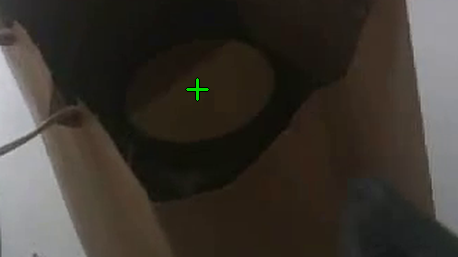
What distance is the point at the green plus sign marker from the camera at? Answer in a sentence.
The camera sees the point at the green plus sign marker at a depth of 16.2 inches.
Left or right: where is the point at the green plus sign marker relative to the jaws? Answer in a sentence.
The point at the green plus sign marker lies to the gripper's right.
